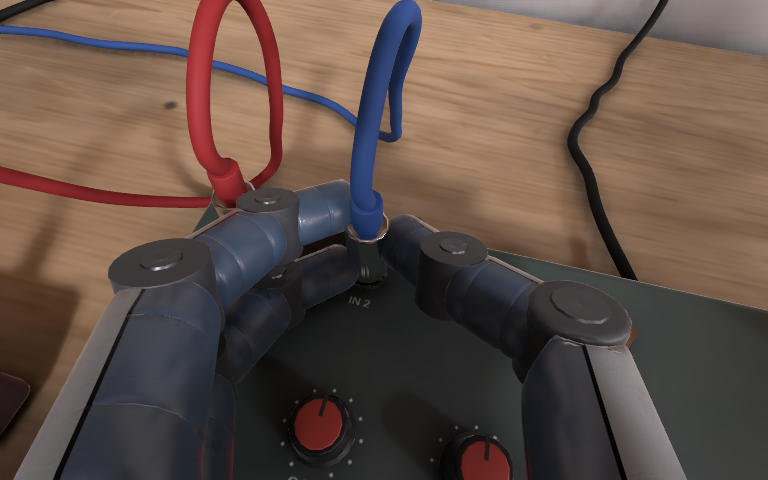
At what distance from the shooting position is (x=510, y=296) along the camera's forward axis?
0.290 feet

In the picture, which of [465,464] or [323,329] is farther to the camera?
[323,329]

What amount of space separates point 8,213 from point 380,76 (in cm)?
22.9

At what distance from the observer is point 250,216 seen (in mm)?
93

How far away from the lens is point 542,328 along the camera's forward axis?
0.080 meters

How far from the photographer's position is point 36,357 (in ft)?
0.539

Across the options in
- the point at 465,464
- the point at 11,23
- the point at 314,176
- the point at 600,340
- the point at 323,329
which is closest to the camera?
the point at 600,340

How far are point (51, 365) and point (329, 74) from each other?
0.232m

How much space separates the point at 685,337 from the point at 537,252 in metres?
0.079

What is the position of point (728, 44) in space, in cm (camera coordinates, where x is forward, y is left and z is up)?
(34.1, -30.1, 17.1)

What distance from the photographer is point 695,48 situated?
0.328 m

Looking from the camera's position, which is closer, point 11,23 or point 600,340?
point 600,340

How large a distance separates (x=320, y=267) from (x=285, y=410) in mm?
44

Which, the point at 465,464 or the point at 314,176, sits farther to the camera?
the point at 314,176

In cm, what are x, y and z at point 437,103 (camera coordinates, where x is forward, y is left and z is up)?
(27.0, -3.7, 9.5)

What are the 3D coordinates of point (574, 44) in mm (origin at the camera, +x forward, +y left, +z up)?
(322, -157, 161)

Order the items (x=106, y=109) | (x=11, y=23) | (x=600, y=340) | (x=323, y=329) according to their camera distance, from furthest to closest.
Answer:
(x=11, y=23) → (x=106, y=109) → (x=323, y=329) → (x=600, y=340)

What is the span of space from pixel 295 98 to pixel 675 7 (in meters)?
0.327

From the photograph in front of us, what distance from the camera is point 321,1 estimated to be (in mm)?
339

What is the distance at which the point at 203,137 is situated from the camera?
0.096 m

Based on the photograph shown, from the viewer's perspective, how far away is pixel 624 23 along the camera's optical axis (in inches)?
13.63

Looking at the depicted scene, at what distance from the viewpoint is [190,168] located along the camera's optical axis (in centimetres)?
22.6

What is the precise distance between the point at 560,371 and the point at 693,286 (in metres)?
0.183
